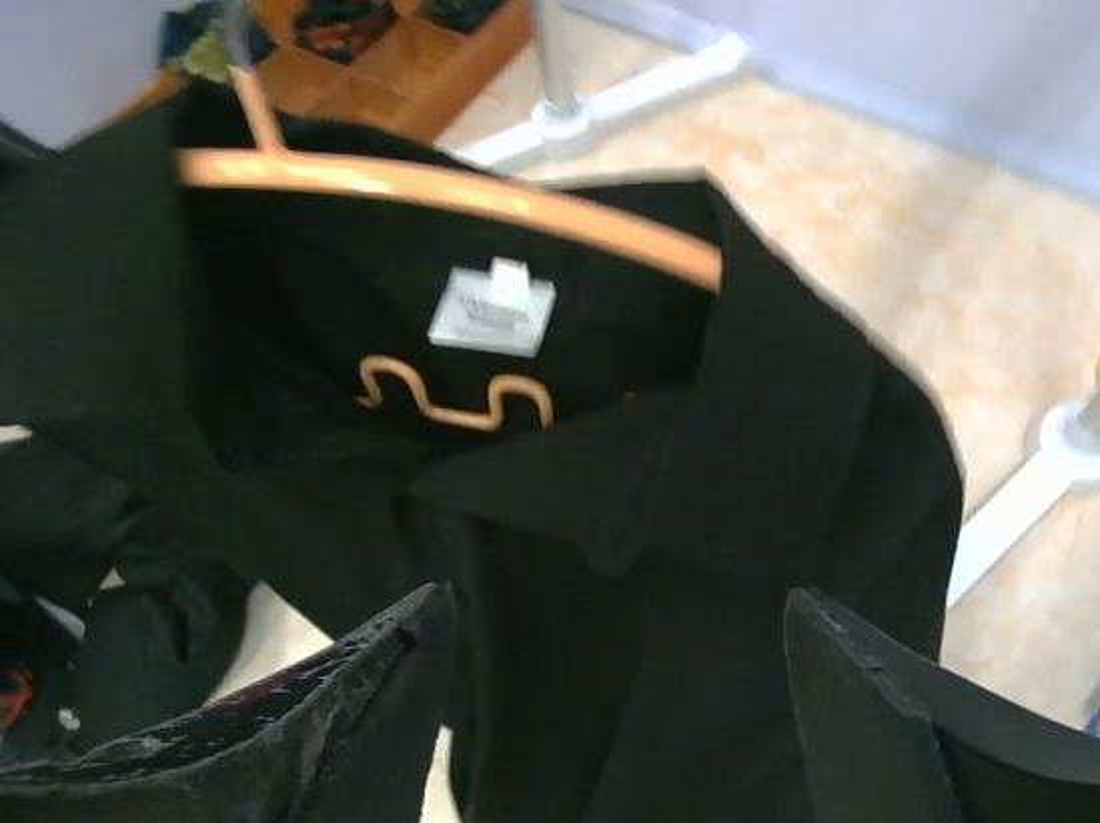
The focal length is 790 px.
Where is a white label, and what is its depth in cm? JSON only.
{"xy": [495, 311], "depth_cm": 23.2}
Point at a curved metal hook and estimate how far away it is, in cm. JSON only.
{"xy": [505, 385], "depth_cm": 24.8}
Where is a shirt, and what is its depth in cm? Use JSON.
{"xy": [157, 295], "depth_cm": 19.6}
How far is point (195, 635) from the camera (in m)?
0.508
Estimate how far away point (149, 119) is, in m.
0.198
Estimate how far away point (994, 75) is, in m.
0.643
